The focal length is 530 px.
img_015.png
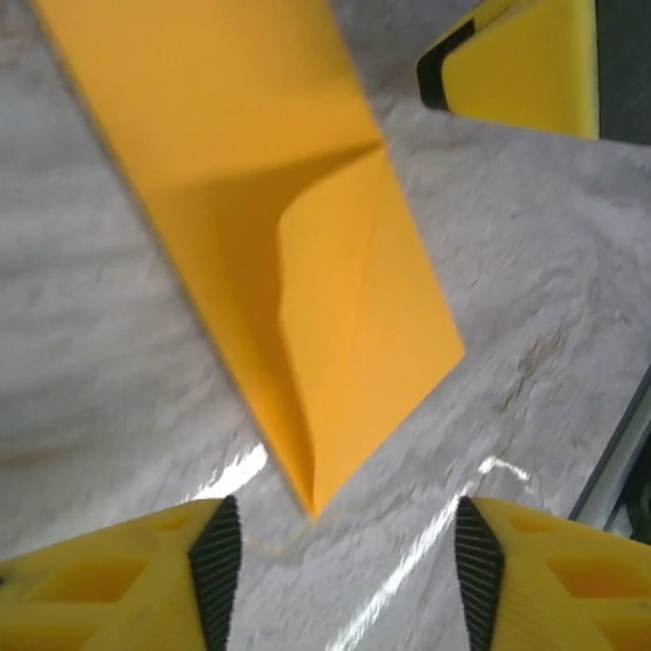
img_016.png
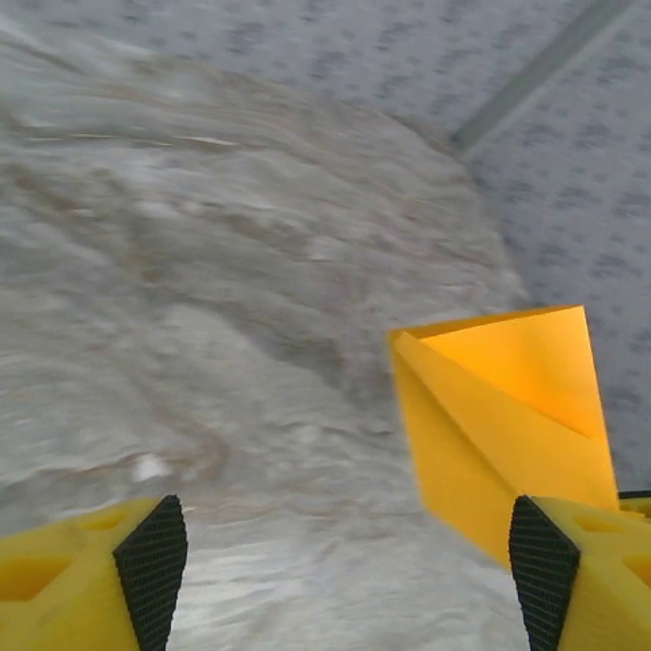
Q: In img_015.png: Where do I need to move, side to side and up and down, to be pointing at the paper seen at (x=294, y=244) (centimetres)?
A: 1.6 centimetres to the left; 2.4 centimetres up
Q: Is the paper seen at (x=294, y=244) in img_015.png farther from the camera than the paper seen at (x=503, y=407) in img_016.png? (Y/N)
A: N
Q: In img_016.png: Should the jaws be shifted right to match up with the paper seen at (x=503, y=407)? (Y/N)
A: Y
